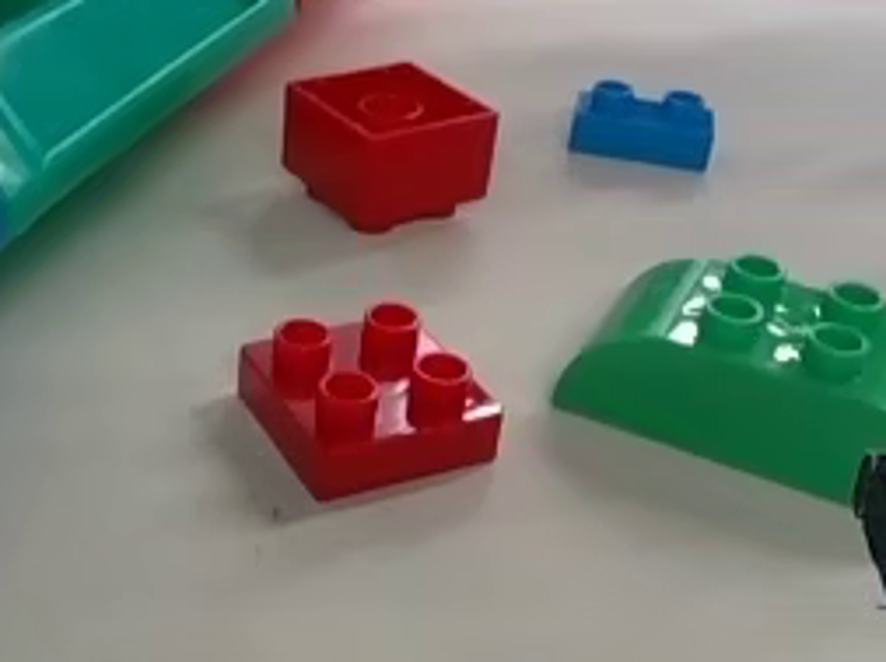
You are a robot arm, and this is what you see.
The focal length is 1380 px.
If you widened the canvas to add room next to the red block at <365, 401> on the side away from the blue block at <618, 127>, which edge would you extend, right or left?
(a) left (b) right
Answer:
(a) left
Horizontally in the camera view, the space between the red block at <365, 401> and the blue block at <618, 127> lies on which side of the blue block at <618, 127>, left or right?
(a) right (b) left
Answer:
(b) left
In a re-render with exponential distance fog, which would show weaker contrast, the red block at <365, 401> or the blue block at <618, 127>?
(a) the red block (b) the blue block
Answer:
(b) the blue block
